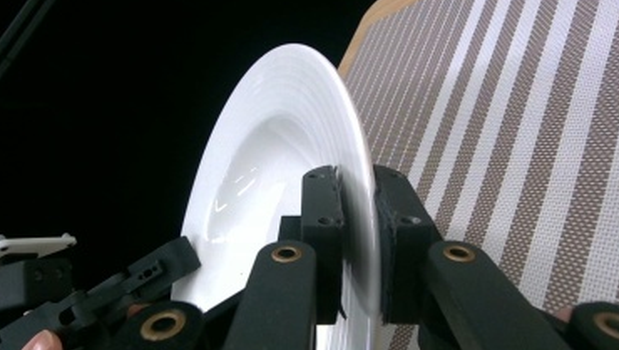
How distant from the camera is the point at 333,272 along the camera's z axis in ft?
0.259

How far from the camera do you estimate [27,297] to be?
9.20 inches

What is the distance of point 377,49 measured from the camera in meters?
0.366

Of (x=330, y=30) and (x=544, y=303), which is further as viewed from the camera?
(x=330, y=30)

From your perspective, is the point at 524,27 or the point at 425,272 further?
the point at 524,27

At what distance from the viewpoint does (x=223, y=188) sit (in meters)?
0.238

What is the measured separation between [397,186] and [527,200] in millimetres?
113

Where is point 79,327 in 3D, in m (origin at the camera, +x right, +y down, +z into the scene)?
(-0.127, 0.084, 0.204)

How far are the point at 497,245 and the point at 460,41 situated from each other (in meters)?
0.165

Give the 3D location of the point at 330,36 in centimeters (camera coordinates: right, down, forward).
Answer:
(6.6, -43.0, 112.2)

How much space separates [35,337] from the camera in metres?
0.199

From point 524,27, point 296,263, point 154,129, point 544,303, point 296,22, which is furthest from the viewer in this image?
point 296,22

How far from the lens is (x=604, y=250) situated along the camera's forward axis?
0.135 metres

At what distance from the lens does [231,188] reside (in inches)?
9.22

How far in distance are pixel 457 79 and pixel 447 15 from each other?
80 millimetres

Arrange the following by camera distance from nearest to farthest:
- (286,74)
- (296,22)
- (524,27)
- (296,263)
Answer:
(296,263), (286,74), (524,27), (296,22)

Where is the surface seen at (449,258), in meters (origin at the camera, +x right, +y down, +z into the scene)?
(0.027, 0.016, 0.069)

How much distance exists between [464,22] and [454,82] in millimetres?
59

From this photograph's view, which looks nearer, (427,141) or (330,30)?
(427,141)

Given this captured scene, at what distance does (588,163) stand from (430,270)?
13.3cm

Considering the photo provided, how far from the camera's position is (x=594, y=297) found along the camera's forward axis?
13.1 centimetres

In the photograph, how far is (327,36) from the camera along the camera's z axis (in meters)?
1.117

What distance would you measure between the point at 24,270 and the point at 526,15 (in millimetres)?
360
